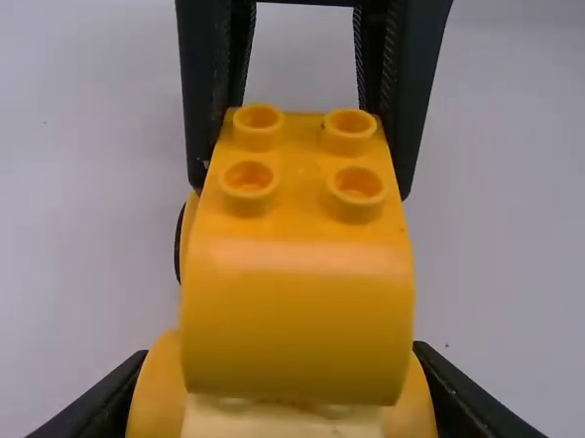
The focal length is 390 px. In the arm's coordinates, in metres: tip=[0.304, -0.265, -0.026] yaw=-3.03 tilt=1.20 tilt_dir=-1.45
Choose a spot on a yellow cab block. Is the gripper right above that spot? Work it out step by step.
Yellow cab block: pixel (297, 273)
Going straight down, the gripper lands at: (278, 368)
Error right in the picture ≈ 0.004 m
Error up in the picture ≈ -0.006 m, after correcting for the viewing angle (in raw pixels, the point is above the landing spot)
Picture right, in the arm's axes = (cos(yaw), sin(yaw)) = (cos(-3.03), sin(-3.03)) = (-0.994, -0.111)
Picture up, in the arm's axes = (-sin(yaw), cos(yaw)) = (0.111, -0.994)
Move = error right * picture right + error up * picture up = 0.004 * (-0.994, -0.111) + (-0.006) * (0.111, -0.994) = (-0.005, 0.006) m
New position = tip + move = (0.304, -0.265) + (-0.005, 0.006) = (0.299, -0.259) m
Length of the move = sqrt((-0.005)^2 + 0.006^2) = 0.008 m
Lined up (within 0.02 m)? 0.008 < 0.02, so yes
